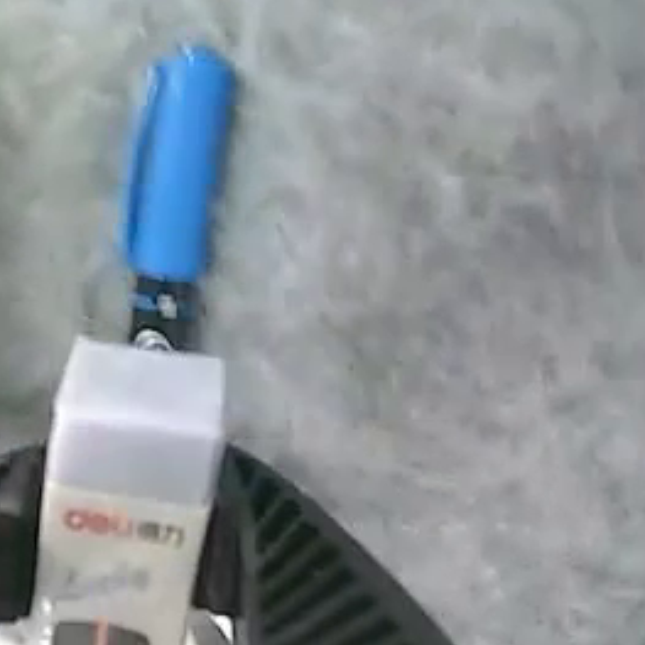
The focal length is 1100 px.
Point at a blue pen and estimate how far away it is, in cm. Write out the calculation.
Pixel: (185, 116)
Opposite edges: (126, 188), (214, 203)
Size in pixels = √((214 − 126)² + (203 − 188)²) = 89 px
Actual size ≈ 1.6 cm
Depth = focal length × actual size / size in pixels = 1100 × 1.6 / 89 = 19.8 cm
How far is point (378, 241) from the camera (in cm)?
20.0
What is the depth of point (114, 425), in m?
0.112
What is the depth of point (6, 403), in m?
0.211
